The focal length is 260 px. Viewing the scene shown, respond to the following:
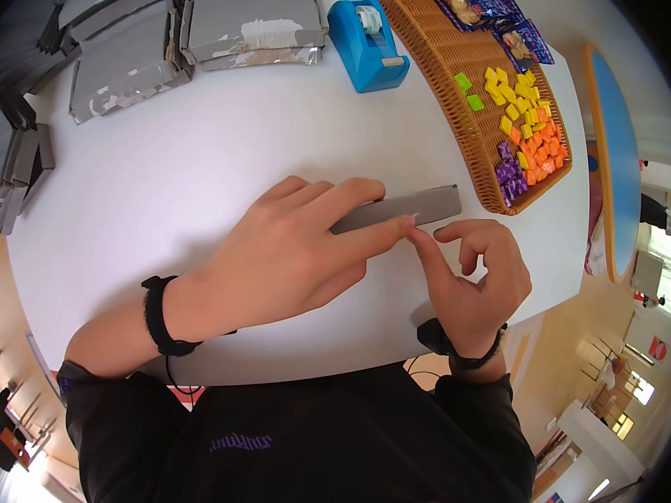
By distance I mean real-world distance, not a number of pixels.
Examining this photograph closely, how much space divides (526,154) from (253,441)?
49.7 cm

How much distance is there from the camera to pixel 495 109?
27.0cm

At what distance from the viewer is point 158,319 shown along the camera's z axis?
0.538 feet

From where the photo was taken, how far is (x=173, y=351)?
17.8cm

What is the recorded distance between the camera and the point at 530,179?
0.29m

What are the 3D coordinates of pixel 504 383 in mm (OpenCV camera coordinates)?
(275, 203, 306)

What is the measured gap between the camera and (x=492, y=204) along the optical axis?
281 millimetres

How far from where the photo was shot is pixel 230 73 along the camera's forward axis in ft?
0.68

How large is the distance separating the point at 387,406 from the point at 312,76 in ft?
1.29

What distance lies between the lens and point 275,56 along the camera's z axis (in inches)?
7.72

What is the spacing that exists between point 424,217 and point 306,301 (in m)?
0.11

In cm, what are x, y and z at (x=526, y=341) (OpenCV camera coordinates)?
(158.4, 70.3, 158.9)

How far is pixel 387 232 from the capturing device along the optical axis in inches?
6.28

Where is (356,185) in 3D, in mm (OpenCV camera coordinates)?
(14, -43, 164)

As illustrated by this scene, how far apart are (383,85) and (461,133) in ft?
0.36

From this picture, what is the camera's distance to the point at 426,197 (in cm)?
19.1
